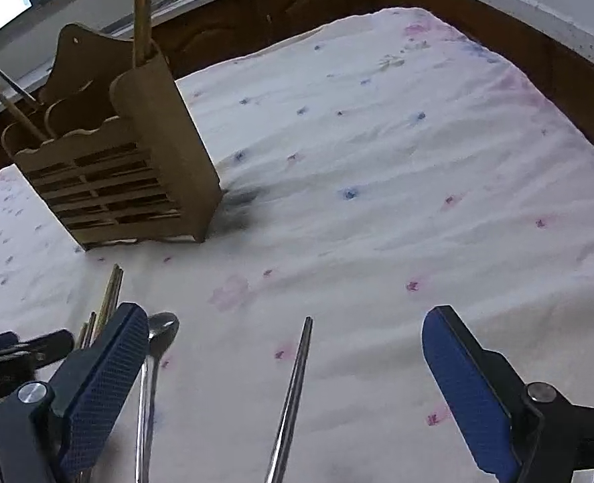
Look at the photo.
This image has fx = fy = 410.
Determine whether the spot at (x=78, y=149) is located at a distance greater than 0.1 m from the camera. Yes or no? Yes.
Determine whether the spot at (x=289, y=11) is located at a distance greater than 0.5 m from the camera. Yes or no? Yes.
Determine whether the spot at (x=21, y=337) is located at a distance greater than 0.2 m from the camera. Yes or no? Yes.
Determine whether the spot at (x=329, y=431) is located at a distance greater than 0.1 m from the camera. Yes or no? Yes.
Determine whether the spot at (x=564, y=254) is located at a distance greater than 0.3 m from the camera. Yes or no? No.
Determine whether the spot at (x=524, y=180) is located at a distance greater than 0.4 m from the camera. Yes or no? No.
